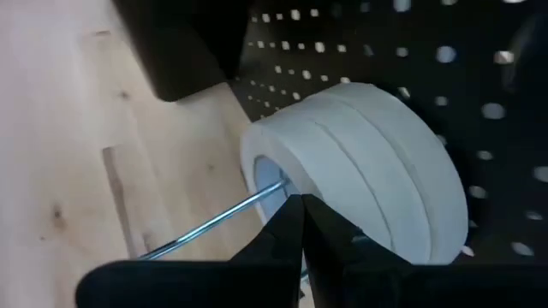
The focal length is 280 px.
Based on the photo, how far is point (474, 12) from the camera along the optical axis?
0.321 feet

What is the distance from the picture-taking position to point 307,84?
201 millimetres

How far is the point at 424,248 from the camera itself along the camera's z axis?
0.382 feet

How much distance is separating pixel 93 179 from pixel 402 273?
0.320 m

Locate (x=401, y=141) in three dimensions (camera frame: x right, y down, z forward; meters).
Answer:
(0.056, -0.006, 0.121)

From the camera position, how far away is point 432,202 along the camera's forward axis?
0.385ft

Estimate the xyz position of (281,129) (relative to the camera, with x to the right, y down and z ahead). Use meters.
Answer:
(0.003, -0.011, 0.124)

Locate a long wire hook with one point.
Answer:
[213,222]

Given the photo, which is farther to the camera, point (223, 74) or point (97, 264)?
point (223, 74)

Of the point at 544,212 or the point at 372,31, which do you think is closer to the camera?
the point at 544,212

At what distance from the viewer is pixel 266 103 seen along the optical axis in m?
0.273

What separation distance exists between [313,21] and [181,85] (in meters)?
0.186

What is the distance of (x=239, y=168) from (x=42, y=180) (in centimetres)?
19.8

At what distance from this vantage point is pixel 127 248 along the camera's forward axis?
26.8 centimetres

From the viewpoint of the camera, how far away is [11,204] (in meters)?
0.264

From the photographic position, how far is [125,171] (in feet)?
0.961

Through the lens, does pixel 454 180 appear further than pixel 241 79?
No

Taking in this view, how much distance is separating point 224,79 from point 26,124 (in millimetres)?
215
